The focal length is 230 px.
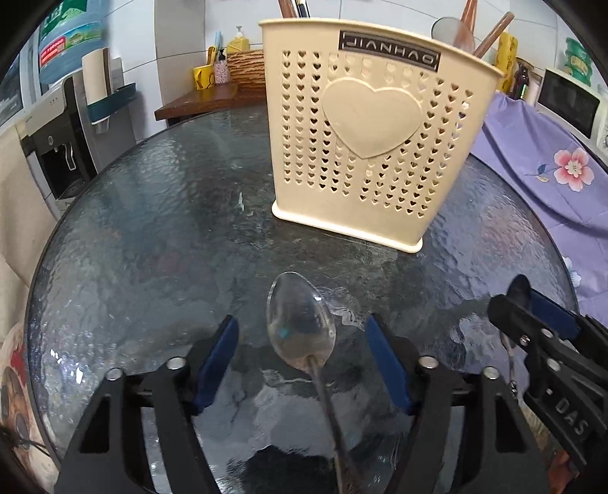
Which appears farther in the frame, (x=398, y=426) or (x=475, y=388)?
(x=398, y=426)

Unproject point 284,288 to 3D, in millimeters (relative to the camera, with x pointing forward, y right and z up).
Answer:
(156, -13, -22)

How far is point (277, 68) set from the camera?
4.06 inches

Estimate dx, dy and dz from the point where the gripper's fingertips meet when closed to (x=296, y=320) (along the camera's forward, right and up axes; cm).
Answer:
(1.1, -0.4, -0.6)

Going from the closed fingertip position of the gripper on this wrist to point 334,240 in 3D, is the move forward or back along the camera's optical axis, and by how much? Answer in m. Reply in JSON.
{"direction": "forward", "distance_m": 0.057}

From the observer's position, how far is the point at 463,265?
0.177 m

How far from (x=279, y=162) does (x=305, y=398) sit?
15.4cm

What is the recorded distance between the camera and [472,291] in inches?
6.25

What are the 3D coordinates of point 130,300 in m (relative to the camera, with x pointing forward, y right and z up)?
(0.139, -0.132, -0.034)

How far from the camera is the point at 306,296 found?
153 millimetres

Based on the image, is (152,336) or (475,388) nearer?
(475,388)

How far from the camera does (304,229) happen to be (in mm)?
194

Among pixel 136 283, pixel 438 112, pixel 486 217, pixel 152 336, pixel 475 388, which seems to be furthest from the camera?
pixel 486 217

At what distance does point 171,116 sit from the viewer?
552 mm

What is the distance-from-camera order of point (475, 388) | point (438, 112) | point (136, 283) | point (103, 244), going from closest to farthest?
point (475, 388) < point (438, 112) < point (136, 283) < point (103, 244)

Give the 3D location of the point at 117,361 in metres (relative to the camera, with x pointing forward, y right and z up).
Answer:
(0.108, -0.127, -0.072)

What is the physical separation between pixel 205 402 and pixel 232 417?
53 millimetres

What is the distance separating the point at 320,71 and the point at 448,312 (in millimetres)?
182

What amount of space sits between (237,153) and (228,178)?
0.067 metres

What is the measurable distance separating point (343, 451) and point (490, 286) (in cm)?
18.4

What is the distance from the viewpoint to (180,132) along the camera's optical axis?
358mm

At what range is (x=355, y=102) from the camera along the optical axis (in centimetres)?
10.8

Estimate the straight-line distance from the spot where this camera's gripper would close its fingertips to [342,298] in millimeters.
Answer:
35

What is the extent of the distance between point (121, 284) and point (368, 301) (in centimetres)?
19.3

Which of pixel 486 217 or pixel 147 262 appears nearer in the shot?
pixel 147 262

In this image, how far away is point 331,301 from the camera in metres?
0.151

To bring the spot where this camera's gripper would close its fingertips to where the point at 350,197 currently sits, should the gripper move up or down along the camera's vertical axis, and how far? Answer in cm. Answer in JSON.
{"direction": "up", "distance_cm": 7.7}
